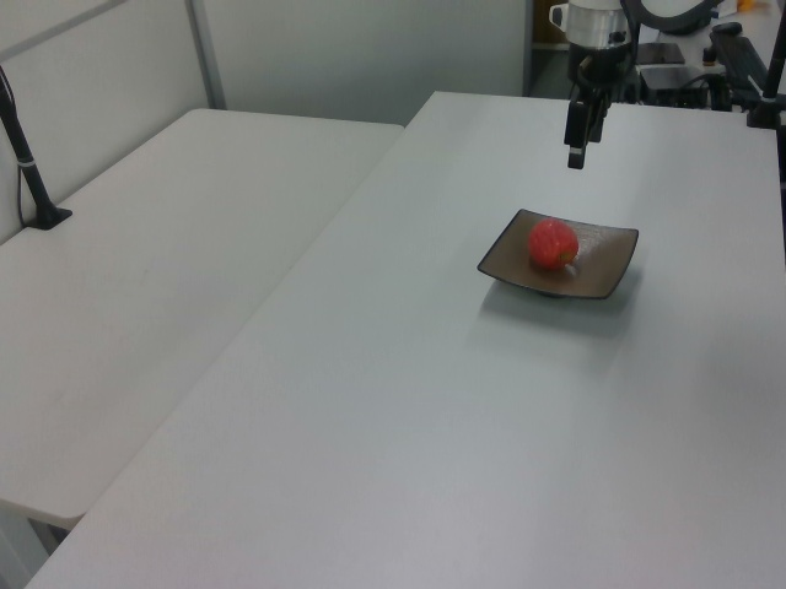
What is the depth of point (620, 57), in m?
0.984
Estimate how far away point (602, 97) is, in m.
1.048
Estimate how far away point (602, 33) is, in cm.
95.1
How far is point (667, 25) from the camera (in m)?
0.847
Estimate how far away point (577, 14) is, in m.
0.955
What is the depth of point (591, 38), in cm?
95.9
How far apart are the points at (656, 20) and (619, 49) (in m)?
0.151
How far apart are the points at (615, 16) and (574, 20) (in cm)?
5.3
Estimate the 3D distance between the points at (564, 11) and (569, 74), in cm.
8.1
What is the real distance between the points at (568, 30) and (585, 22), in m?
0.037
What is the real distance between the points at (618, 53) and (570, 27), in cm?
7.2
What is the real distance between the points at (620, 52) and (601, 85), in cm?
4.8
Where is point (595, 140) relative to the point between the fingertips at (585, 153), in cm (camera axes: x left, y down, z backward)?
-2.2, -2.5, -2.7
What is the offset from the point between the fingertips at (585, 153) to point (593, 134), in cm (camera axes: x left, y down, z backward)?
-1.9, -3.4, -2.3
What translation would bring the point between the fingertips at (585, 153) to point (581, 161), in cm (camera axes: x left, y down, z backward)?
1.7, 1.9, 4.6
